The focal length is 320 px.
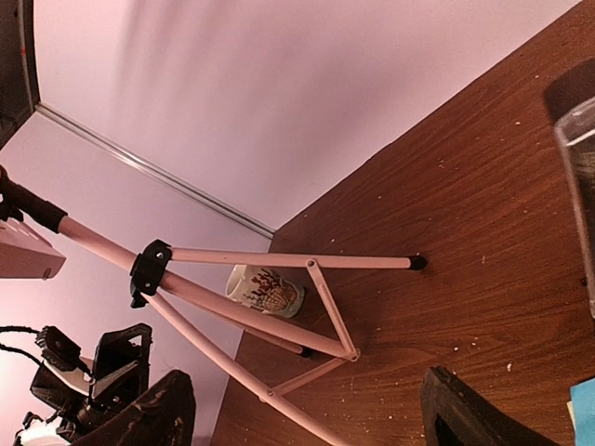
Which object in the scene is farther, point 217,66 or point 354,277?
point 217,66

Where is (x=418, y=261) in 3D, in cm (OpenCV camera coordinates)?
(14.9, 5.2, 38.3)

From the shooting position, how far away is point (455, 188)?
0.396m

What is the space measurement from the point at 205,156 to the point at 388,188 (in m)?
0.514

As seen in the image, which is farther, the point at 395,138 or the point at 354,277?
the point at 395,138

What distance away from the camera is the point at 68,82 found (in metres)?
0.688

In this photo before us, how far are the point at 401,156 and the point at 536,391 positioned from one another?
45.9 cm

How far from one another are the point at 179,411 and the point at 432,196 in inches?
16.90

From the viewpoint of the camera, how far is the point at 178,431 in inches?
3.06

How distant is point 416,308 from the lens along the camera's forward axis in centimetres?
35.7

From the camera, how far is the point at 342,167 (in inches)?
28.68

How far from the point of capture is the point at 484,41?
394 millimetres

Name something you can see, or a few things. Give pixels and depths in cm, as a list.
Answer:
- beige mug [265,291]: 58.2 cm

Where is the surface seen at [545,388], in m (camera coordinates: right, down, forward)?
(0.197, 0.136, 0.177)

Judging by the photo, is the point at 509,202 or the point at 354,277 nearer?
the point at 509,202

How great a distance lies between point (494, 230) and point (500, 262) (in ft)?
0.139

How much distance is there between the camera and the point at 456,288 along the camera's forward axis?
1.049 feet

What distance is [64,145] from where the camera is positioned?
779mm
